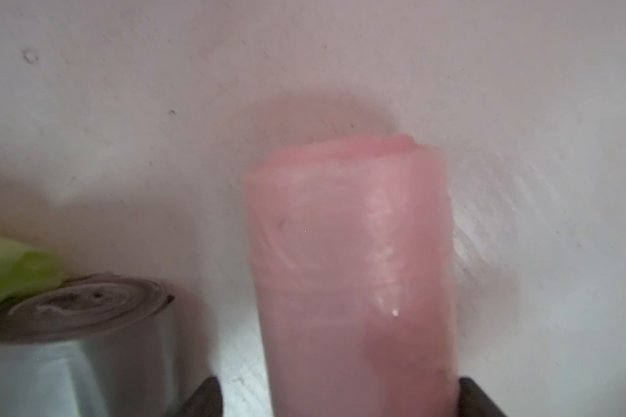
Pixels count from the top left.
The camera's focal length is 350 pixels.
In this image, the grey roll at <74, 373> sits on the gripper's left.
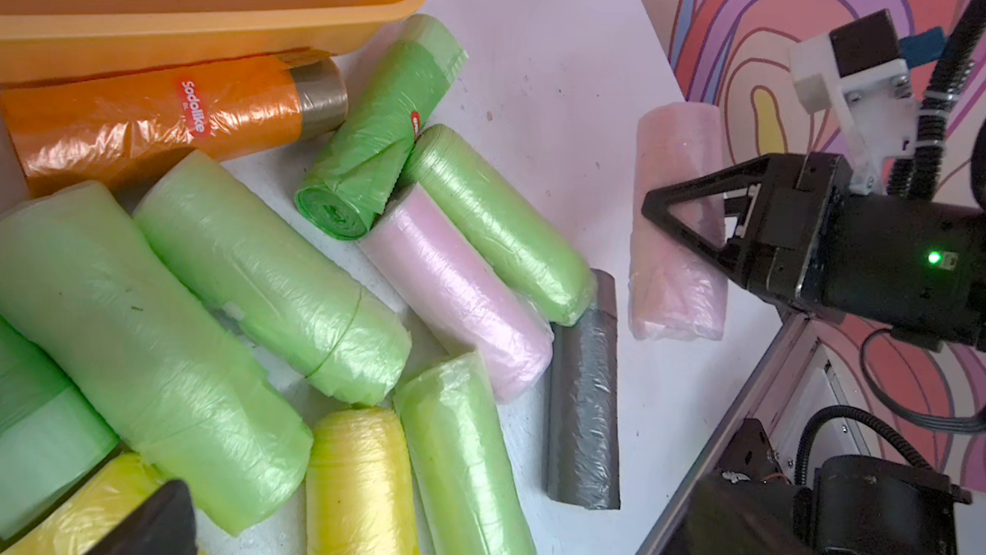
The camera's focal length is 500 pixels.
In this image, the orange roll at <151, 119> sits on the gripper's left.
